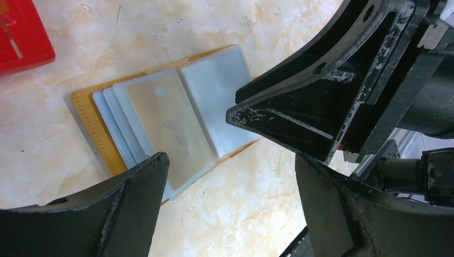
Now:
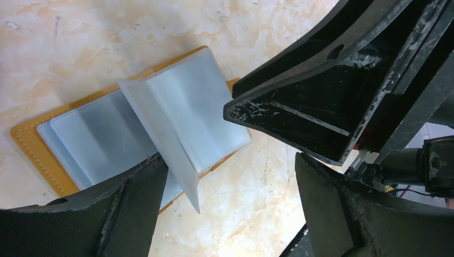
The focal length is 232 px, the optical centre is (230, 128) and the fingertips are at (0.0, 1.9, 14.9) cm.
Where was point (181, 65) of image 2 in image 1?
[212, 58]
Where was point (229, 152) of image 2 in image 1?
[247, 142]
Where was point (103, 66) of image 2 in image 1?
[151, 50]
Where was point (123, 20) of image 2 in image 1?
[170, 14]
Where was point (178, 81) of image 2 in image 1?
[210, 70]
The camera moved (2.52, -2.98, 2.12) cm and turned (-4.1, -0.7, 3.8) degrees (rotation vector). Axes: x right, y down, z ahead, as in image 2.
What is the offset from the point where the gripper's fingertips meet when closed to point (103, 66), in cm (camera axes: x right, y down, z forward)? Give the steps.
In image 1: (151, 50)
Lens distortion: small
Corrected for the turn = (151, 50) rotated by (4.1, 0.7, -3.8) degrees = (146, 37)
Parallax in x = 146 - 103 = 43 px
Pixels from centre = 146 - 230 = -84 px
Depth = (focal length × move right - pixels from centre × move ahead) / parallax = (232 × 2.52 - (-84) × 2.12) / 43 = (584.64 - (-178.08)) / 43 = 762.72 / 43 = 17.7 cm
Right of the camera ≈ -9.9 cm
Down from the camera ≈ -4.8 cm
From the fingertips = (right, down, depth) - fingertips = (-9.9, -4.8, 17.7) - (0.0, 1.9, 14.9) = (-9.9, -6.7, 2.8) cm
If I closed now, would that point be between the fingertips? no
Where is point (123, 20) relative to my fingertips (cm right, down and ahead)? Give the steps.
In image 1: (170, 14)
Lens distortion: small
Corrected for the turn = (170, 14) rotated by (4.1, 0.7, -3.8) degrees = (163, -3)
Parallax in x = 163 - 123 = 40 px
Pixels from centre = 163 - 230 = -67 px
Depth = (focal length × move right - pixels from centre × move ahead) / parallax = (232 × 2.52 - (-67) × 2.12) / 40 = (584.64 - (-142.04)) / 40 = 726.68 / 40 = 18.2 cm
Right of the camera ≈ -8.5 cm
Down from the camera ≈ -8.6 cm
From the fingertips = (right, down, depth) - fingertips = (-8.5, -8.6, 18.2) - (0.0, 1.9, 14.9) = (-8.5, -10.5, 3.3) cm
If I closed now, would that point be between the fingertips? no
